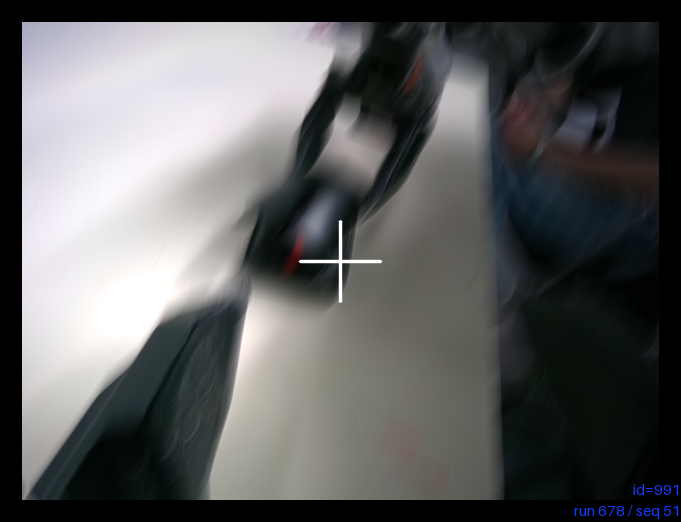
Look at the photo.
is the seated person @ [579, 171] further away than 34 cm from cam yes
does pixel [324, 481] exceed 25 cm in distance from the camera no
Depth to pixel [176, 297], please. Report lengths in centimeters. approx. 19.8 cm
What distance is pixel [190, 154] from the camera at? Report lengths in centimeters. approx. 29.7 cm
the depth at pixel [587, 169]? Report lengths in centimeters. approx. 81.1 cm
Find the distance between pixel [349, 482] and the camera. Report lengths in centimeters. approx. 15.0 cm
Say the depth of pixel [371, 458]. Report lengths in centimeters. approx. 15.8 cm
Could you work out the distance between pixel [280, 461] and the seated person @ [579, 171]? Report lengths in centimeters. approx. 89.1 cm
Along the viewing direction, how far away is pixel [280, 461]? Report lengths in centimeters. approx. 15.0 cm
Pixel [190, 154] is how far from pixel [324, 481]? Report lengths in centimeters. approx. 24.7 cm
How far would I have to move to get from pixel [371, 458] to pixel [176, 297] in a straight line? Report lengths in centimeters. approx. 12.1 cm
